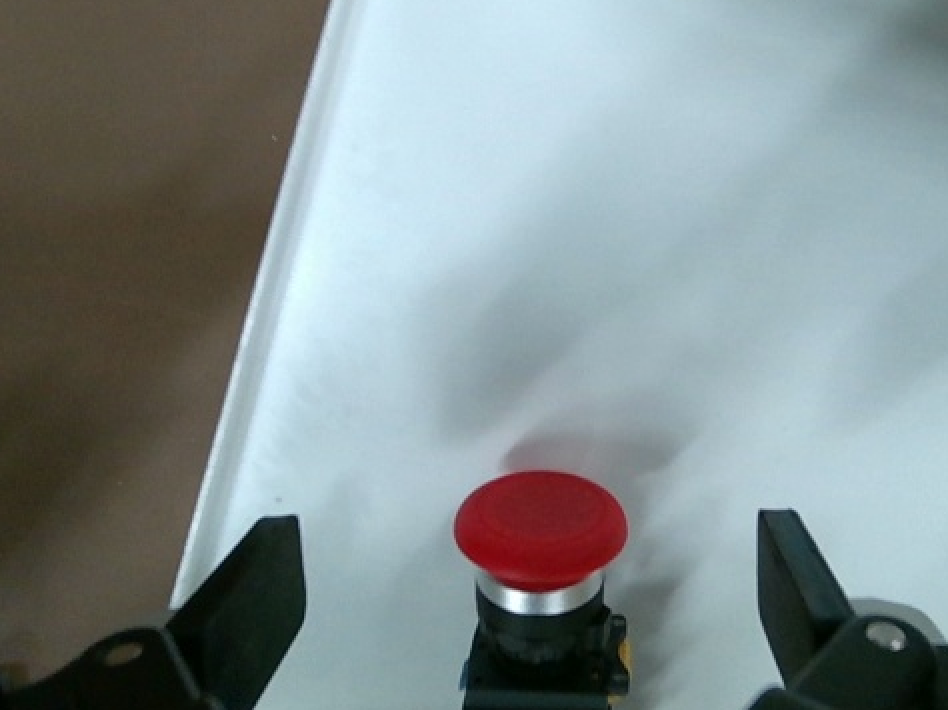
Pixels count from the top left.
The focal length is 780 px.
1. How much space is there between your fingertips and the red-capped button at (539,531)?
0.9 centimetres in a straight line.
